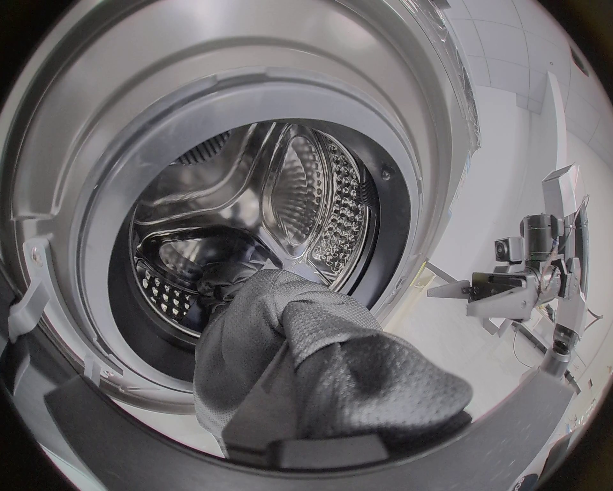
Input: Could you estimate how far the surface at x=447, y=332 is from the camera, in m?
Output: 0.817 metres.
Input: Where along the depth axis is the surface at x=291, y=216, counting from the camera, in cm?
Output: 45.0 centimetres.
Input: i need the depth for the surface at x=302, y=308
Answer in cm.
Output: 6.6 centimetres.
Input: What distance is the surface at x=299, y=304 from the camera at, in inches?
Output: 2.7 inches.
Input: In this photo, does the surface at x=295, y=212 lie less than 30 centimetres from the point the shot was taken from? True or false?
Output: False.
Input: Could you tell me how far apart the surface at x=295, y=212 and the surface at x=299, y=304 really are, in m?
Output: 0.403 metres.
